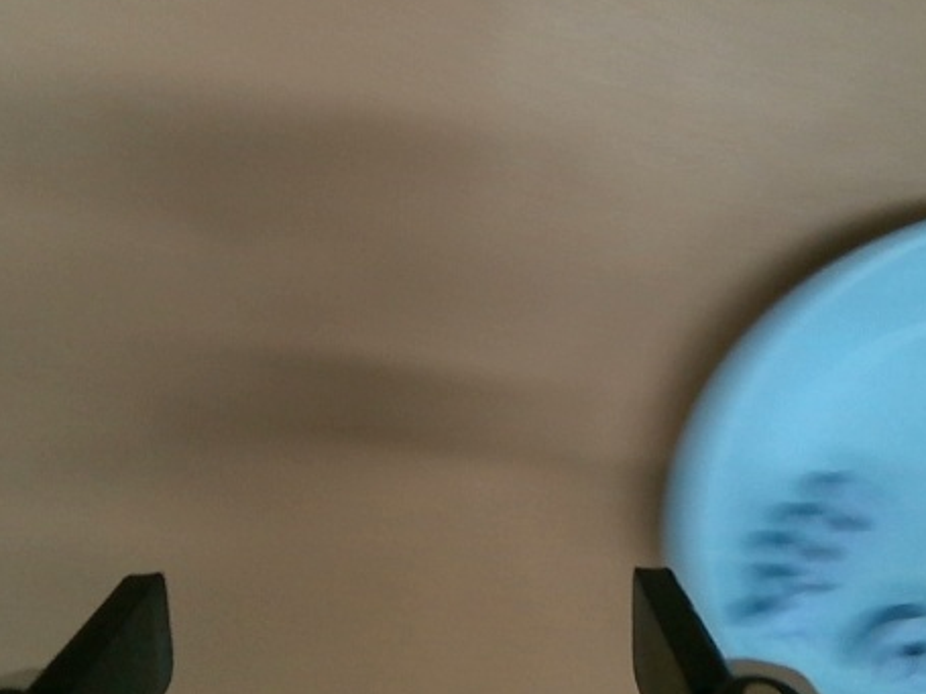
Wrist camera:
viewer distance to the blue plate seen at (884, 503):
25.7 cm
the blue plate seen at (884, 503) horizontal offset from tool tip:
right 15.4 cm
